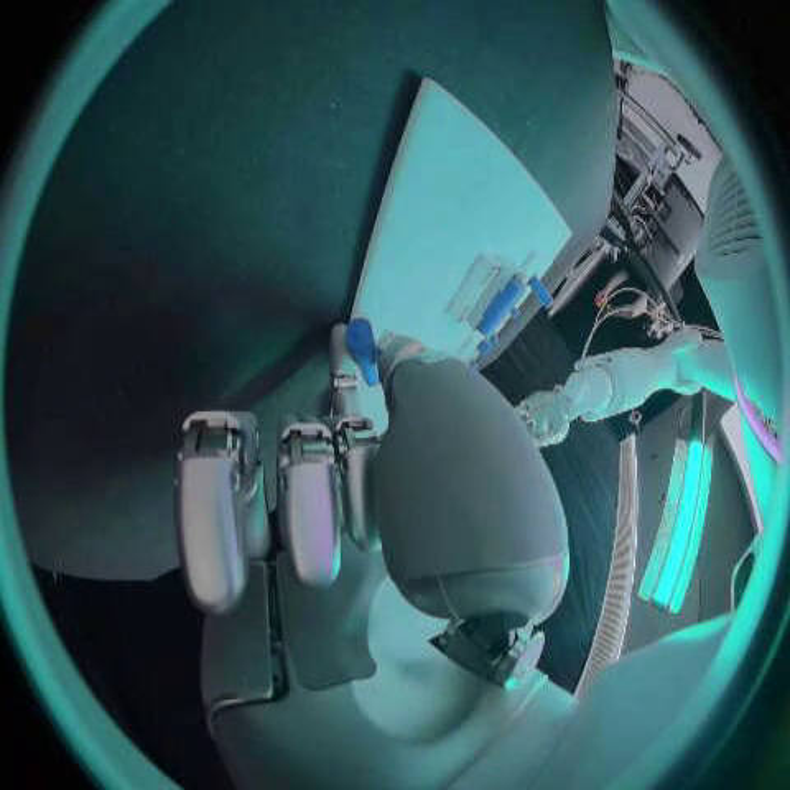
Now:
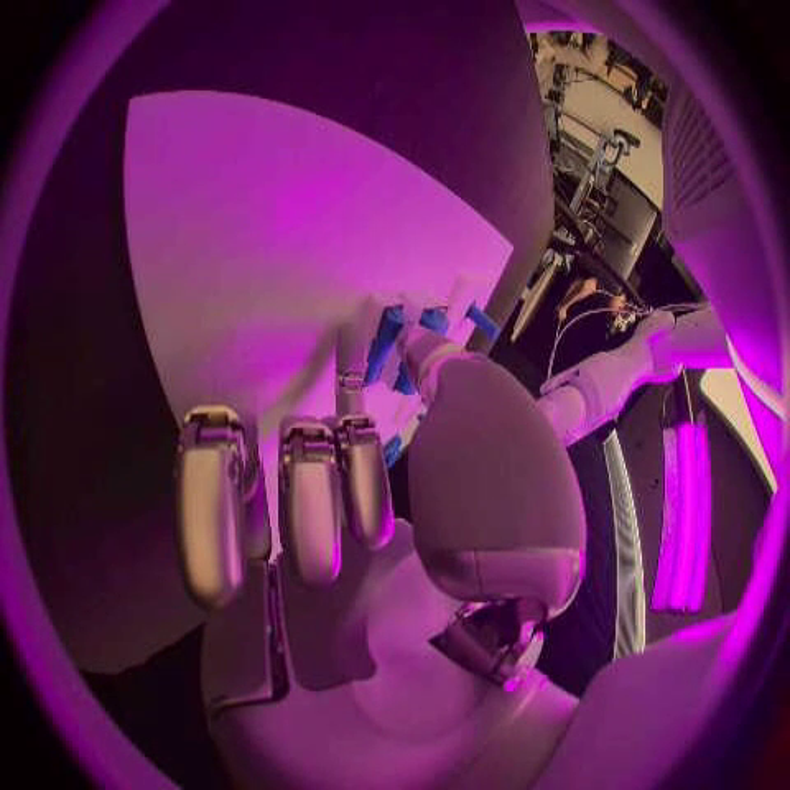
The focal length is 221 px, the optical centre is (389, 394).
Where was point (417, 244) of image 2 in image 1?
[517, 224]
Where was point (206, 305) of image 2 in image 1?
[410, 232]
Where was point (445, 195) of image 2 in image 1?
[540, 192]
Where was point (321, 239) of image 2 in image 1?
[476, 210]
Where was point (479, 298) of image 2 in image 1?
[539, 270]
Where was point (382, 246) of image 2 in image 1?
[500, 221]
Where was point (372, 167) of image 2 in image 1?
[512, 171]
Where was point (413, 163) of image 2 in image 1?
[531, 171]
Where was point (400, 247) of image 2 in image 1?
[508, 224]
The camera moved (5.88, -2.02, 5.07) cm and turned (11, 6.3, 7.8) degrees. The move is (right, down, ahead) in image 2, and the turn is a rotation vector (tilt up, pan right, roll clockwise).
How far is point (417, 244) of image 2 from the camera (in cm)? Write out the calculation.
Same point in image 1: (517, 224)
Lens distortion: too large to triangulate
Depth: about 13.1 cm
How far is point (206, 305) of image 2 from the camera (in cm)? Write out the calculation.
Same point in image 1: (410, 232)
Lens distortion: too large to triangulate
Depth: about 6.3 cm
